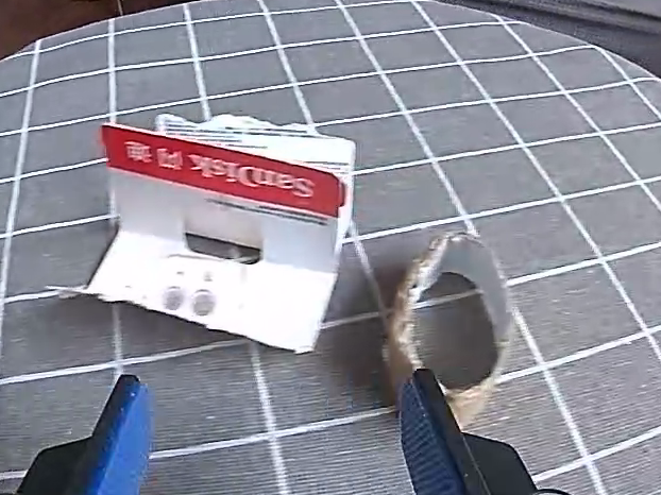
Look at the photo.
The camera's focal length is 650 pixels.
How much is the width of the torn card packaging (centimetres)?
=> About 7.8 centimeters, judging by the image.
